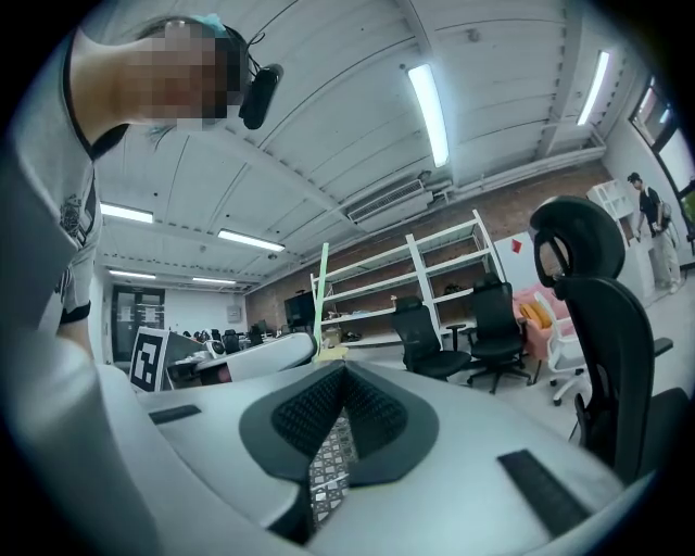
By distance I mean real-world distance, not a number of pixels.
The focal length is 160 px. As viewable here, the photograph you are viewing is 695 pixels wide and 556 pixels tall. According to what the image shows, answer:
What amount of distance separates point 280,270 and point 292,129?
11.680ft

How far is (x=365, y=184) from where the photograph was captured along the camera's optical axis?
2.052 metres

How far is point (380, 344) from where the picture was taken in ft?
8.082

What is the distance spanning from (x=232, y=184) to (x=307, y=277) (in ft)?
8.019

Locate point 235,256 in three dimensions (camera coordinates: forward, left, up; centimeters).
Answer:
(306.0, 238.1, 44.4)

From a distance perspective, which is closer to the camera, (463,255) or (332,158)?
(332,158)

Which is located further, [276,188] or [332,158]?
[276,188]

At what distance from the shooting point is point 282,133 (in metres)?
1.167

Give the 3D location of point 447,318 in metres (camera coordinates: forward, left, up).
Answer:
(2.029, -1.394, -0.570)

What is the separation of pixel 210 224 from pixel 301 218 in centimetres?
141.7

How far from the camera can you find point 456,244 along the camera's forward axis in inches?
83.39

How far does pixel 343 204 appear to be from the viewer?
218.7 centimetres

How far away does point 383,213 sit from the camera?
7.513ft

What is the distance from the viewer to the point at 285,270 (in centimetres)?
409.4

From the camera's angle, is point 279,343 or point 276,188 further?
point 276,188

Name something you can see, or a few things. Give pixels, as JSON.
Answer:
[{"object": "straw", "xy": [321, 285]}]

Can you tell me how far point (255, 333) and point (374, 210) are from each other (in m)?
3.149

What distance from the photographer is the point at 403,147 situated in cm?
152.6
